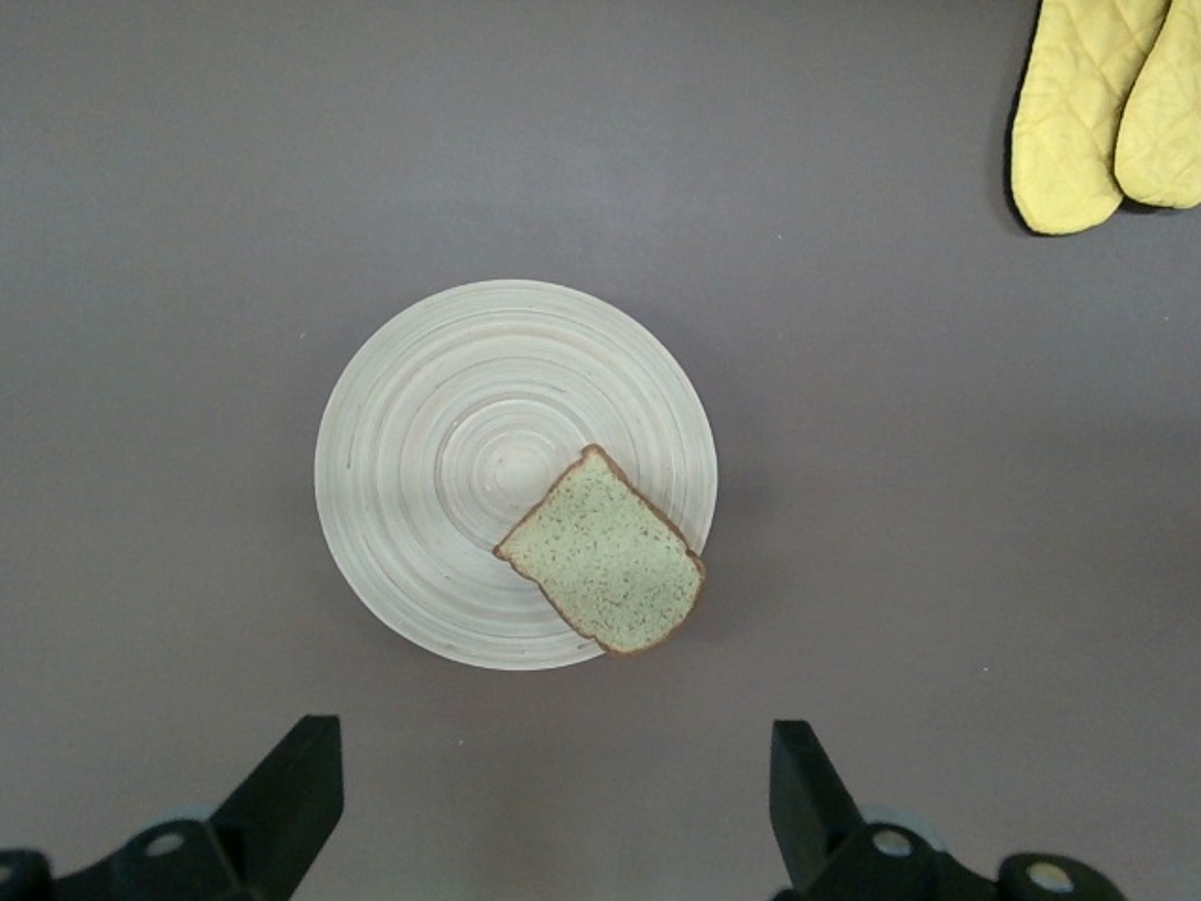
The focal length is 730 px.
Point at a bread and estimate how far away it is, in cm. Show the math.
Position in the image: (607, 558)
Endpoints: (544, 497), (678, 625)
Apparent size = √((678 - 544)² + (625 - 497)²) = 185 px
True size ≈ 14.0 cm
Distance = focal length · true size / apparent size = 730 · 14.0 / 185 = 55.2 cm
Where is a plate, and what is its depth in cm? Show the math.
Position in the image: (473, 398)
Endpoints: (374, 610), (644, 331)
Apparent size = √((644 - 374)² + (610 - 331)²) = 388 px
True size ≈ 29.8 cm
Distance = focal length · true size / apparent size = 730 · 29.8 / 388 = 56.1 cm
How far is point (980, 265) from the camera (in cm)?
56.6
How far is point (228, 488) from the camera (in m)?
0.57
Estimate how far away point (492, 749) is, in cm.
62.2
